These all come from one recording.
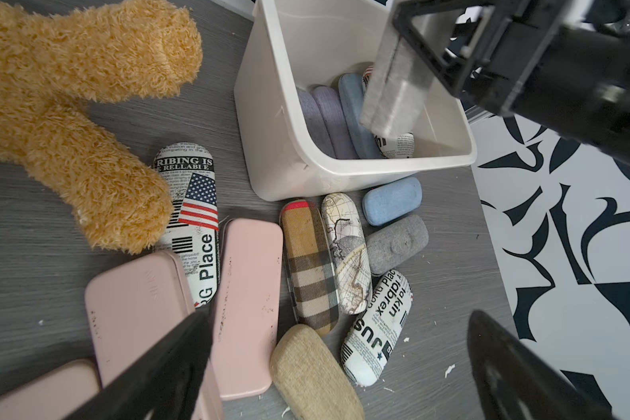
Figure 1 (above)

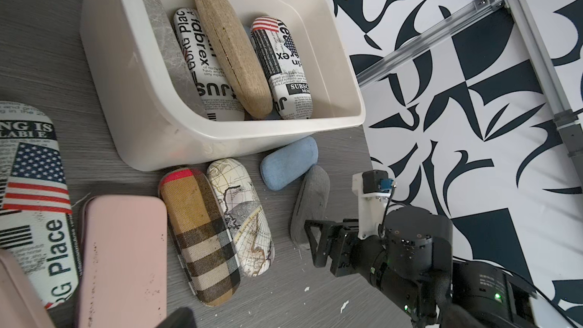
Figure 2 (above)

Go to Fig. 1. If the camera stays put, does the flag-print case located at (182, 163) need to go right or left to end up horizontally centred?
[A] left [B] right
[B] right
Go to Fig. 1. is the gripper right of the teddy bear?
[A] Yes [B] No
[A] Yes
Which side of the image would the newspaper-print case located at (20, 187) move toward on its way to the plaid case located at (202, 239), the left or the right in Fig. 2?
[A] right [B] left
[A] right
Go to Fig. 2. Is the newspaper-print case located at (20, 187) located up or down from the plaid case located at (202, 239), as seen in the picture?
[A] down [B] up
[B] up
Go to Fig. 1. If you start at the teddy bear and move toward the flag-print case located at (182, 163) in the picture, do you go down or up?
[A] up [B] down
[B] down
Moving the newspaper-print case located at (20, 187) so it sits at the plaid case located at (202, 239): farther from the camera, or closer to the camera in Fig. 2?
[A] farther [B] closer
[A] farther
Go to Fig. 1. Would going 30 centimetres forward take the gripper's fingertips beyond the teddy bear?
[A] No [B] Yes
[B] Yes
